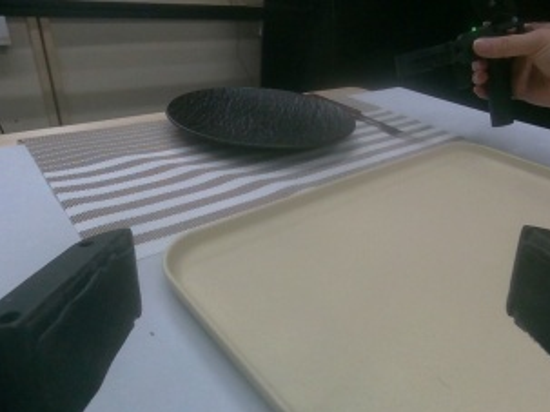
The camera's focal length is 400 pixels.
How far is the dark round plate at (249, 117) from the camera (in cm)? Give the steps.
Physical span ≈ 20.5 cm
Edge pixels: (166, 110), (354, 125)
Span in the image = √((354 − 166)² + (125 − 110)²) = 189 px
Depth = focal length × physical span ÷ span in the image = 400 × 20.5 ÷ 189 = 43.4 cm
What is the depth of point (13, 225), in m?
0.263
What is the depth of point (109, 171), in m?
0.339
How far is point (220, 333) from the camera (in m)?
0.184
